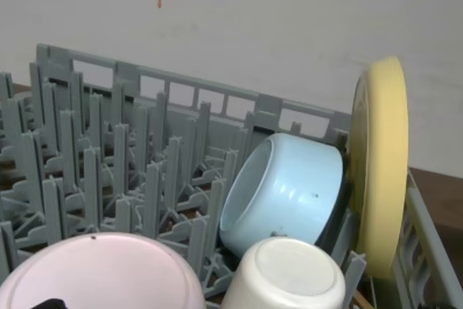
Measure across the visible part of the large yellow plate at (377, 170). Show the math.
True span ≈ 15.7 cm
Opposite edges: (374, 275), (381, 61)
Span in the image = √((381 − 374)² + (275 − 61)²) = 214 px
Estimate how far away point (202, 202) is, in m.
0.398
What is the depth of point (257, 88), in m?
0.585
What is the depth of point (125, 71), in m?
0.493
